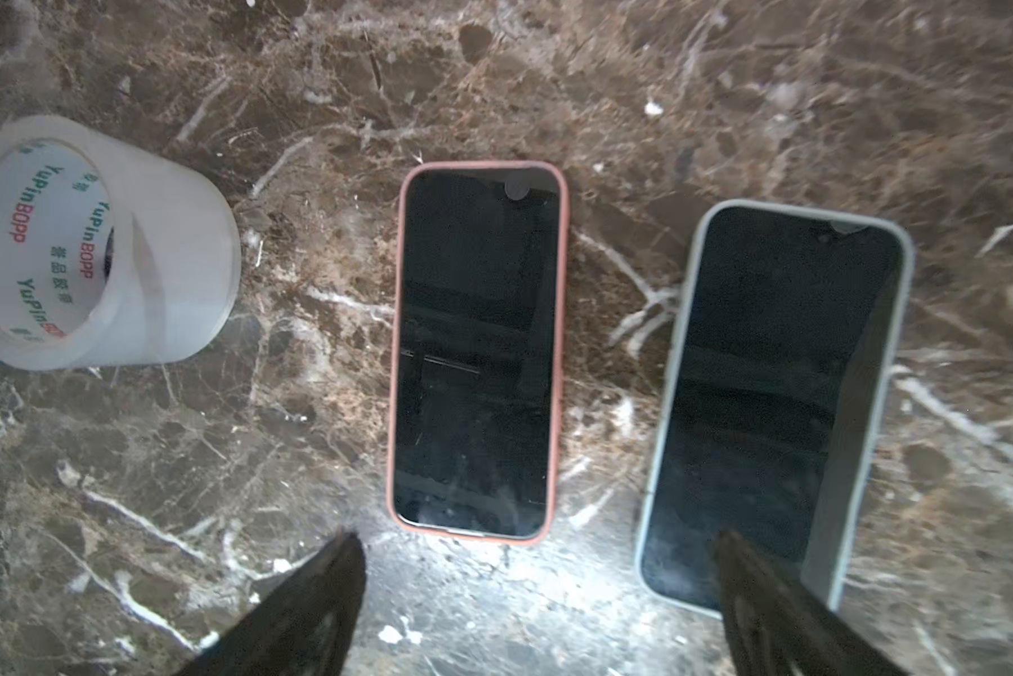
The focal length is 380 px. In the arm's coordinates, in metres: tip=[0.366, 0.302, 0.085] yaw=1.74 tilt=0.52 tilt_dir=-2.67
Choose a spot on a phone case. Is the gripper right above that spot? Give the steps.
Phone case: at (485, 163)
Spot straight below the gripper: (568, 463)
Error right in the picture ≈ -0.035 m
Error up in the picture ≈ 0.122 m
Picture right, in the arm's axes = (cos(yaw), sin(yaw)) = (cos(1.74), sin(1.74)) = (-0.168, 0.986)
Picture up, in the arm's axes = (-sin(yaw), cos(yaw)) = (-0.986, -0.168)
Move = error right × picture right + error up × picture up = -0.035 × (-0.168, 0.986) + 0.122 × (-0.986, -0.168) = (-0.114, -0.055) m
Target = tip + move = (0.366, 0.302) + (-0.114, -0.055) = (0.252, 0.247) m
Distance to move = √((-0.114)² + (-0.055)²) = 0.127 m
Lined up (within 0.02 m)? 0.127 ≥ 0.02, so no
